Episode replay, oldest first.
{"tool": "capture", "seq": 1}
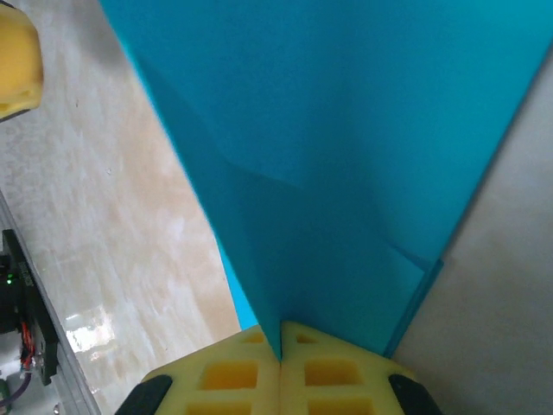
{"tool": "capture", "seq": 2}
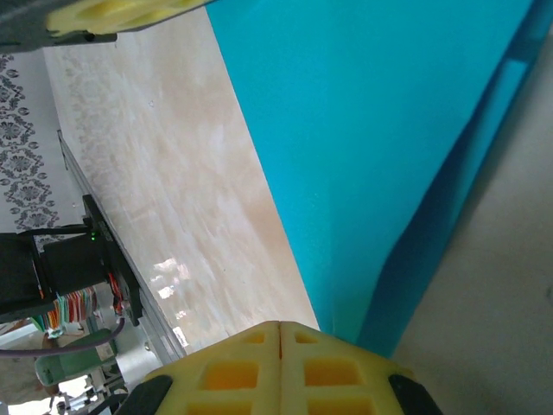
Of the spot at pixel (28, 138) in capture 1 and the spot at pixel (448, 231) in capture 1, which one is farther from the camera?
the spot at pixel (28, 138) in capture 1
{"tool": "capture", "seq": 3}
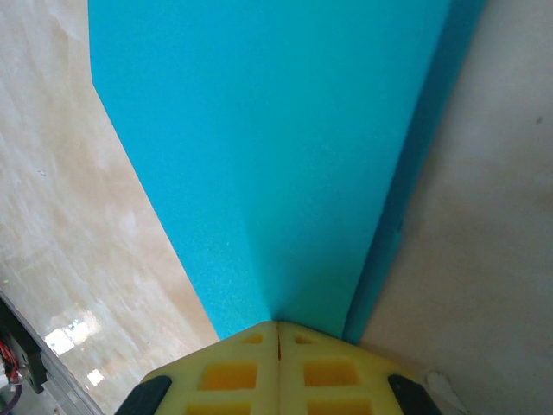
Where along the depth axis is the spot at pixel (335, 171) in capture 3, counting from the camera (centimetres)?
6.5 cm
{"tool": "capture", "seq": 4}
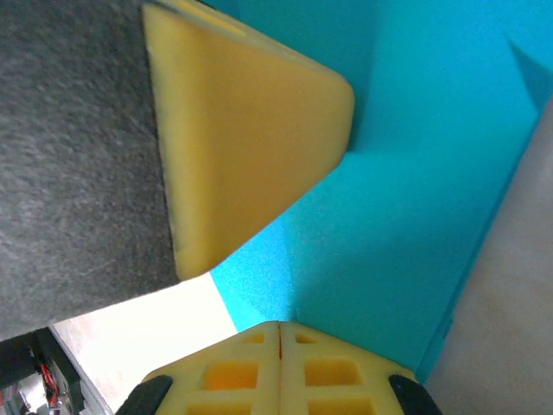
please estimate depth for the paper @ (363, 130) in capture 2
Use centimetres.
7.0 cm
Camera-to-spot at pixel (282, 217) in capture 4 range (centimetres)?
8.2 cm
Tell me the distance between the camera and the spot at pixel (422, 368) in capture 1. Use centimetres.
7.0 cm
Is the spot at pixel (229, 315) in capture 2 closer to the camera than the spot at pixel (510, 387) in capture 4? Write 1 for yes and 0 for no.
0
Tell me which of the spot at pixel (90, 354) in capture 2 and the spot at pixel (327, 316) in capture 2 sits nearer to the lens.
the spot at pixel (327, 316) in capture 2
